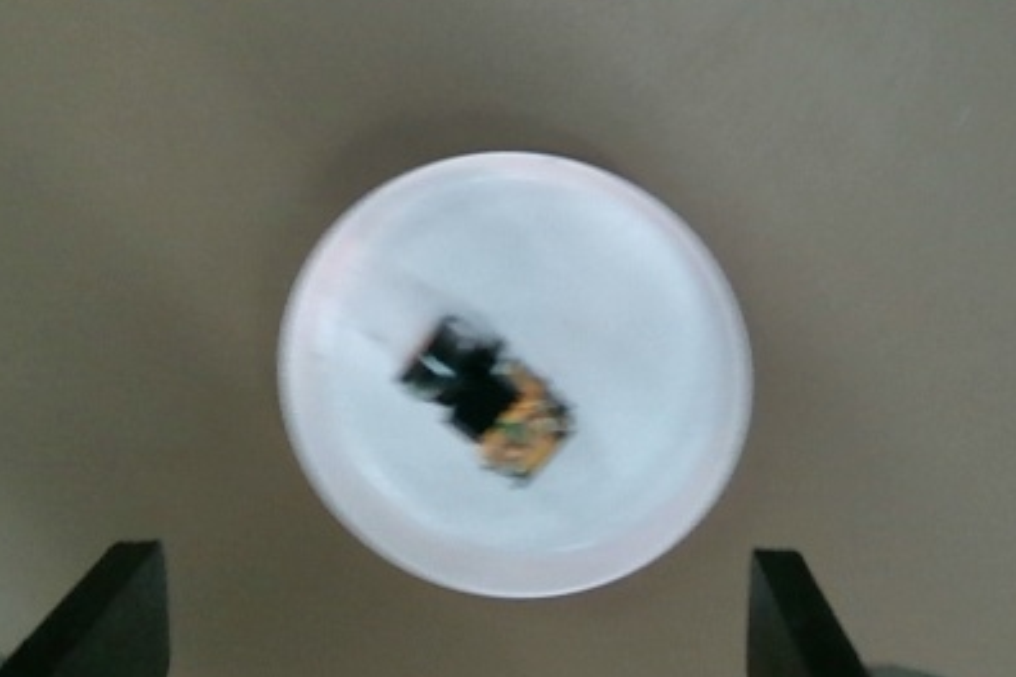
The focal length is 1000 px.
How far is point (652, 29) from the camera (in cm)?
38.3
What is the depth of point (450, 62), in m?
0.393
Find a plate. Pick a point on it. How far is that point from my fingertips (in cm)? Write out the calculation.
Where the fingertips would meet: at (467, 573), depth ≈ 16.4 cm
Plate: at (545, 252), depth ≈ 39.6 cm
Ahead = object depth - fingertip depth = 39.6 - 16.4 = 23.2 cm
Right of the fingertips ≈ 1.6 cm
Down from the fingertips ≈ -4.4 cm
Distance = √(ahead² + right² + down²) = √(23.2² + 1.6² + (-4.4)²) = 23.7 cm
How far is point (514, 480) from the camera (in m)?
0.414
